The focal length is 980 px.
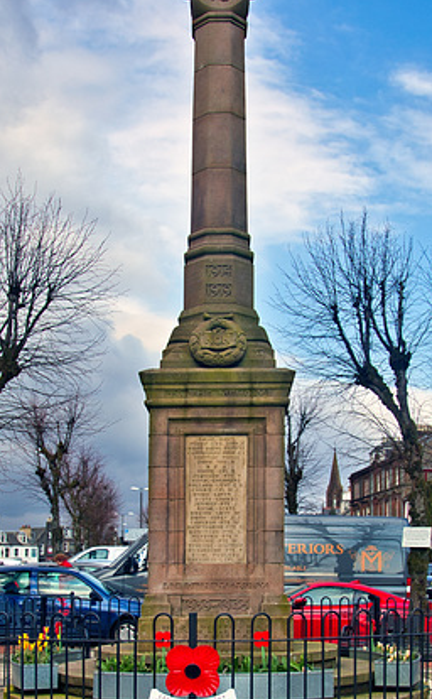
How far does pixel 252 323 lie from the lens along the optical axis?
37.4 ft

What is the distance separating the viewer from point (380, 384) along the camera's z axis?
74.4ft

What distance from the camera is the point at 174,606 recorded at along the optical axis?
1036 cm

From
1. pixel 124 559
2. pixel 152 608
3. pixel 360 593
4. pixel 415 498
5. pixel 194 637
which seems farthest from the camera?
pixel 124 559

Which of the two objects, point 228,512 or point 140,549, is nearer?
point 228,512

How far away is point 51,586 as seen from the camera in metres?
19.6

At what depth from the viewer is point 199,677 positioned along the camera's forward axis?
24.0 feet

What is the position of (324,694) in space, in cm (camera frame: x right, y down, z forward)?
(92, 292, 850)

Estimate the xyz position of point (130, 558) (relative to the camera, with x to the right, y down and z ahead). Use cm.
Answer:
(-250, 608, 2908)

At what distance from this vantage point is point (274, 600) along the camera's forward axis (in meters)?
10.4

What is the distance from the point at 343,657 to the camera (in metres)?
11.9

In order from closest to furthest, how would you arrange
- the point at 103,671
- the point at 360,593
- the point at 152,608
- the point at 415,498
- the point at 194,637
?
the point at 194,637, the point at 103,671, the point at 152,608, the point at 360,593, the point at 415,498

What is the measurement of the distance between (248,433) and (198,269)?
213cm

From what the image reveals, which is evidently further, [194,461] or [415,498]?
[415,498]

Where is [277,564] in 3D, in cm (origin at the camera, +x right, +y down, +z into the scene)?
(65, 227, 1054)

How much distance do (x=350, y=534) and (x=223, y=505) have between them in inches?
621

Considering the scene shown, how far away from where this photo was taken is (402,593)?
25035 millimetres

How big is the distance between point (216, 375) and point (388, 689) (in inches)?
141

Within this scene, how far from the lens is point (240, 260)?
1157cm

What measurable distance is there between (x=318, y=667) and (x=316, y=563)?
16.2m

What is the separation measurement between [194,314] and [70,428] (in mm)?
41581

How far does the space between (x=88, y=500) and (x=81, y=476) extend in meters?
3.93

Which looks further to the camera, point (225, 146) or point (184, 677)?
point (225, 146)
